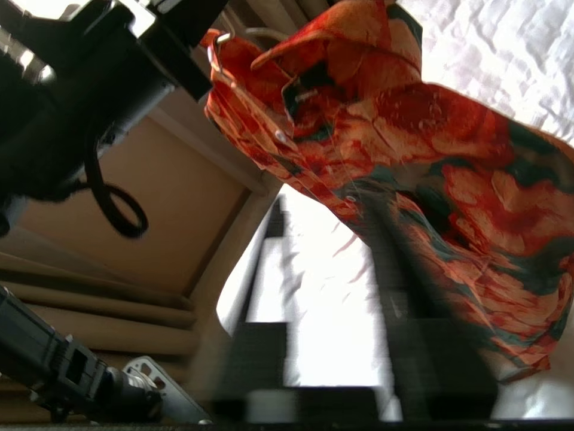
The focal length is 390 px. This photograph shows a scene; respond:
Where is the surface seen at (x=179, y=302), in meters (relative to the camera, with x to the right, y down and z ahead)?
(-0.503, 0.409, 1.820)

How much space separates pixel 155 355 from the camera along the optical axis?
1644mm

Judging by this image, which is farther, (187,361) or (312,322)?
(187,361)

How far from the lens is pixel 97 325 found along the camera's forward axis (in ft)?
4.591

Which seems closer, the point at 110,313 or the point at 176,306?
the point at 110,313

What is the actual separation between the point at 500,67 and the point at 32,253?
1468 mm

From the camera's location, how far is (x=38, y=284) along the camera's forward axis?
1258 mm

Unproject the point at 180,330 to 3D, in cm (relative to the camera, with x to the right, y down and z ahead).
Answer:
(-48.0, 52.2, 175.4)

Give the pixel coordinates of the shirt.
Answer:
[449,180]

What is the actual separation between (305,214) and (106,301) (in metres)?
0.928

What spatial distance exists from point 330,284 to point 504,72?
2.086 feet

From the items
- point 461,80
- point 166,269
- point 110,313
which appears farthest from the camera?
point 166,269

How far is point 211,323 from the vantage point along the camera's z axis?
6.049 feet

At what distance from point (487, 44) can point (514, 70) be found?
0.358 ft

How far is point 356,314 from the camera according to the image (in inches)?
33.38

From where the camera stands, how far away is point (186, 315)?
71.59 inches

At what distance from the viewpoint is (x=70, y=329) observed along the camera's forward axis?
51.55 inches

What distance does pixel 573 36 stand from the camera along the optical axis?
82.1 centimetres
